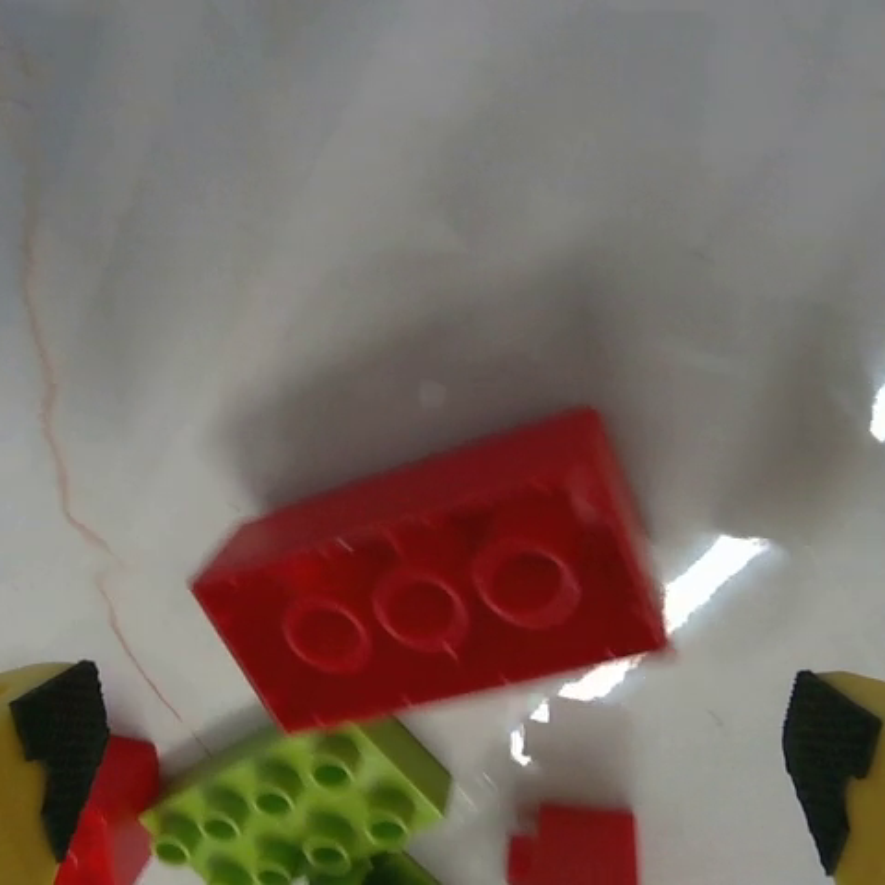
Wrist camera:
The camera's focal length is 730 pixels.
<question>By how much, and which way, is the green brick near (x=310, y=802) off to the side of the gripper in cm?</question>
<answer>2.6 centimetres to the left</answer>
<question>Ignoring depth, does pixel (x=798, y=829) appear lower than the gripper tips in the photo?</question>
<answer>yes</answer>
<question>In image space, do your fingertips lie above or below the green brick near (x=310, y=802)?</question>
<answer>above</answer>
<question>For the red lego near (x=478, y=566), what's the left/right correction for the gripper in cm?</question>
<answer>0.4 centimetres to the right</answer>
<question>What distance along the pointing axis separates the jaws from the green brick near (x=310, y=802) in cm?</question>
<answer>2.6 centimetres</answer>
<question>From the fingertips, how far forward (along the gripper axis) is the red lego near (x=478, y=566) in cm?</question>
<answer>1.0 centimetres</answer>
